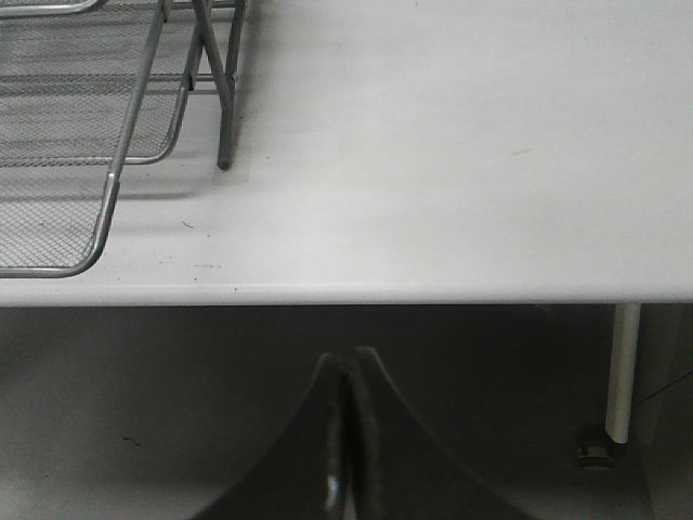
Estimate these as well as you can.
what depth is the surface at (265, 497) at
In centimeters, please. 6.4
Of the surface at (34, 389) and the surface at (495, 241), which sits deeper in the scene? surface at (34, 389)
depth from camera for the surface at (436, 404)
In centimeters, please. 95.6
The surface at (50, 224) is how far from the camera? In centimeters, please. 43.5
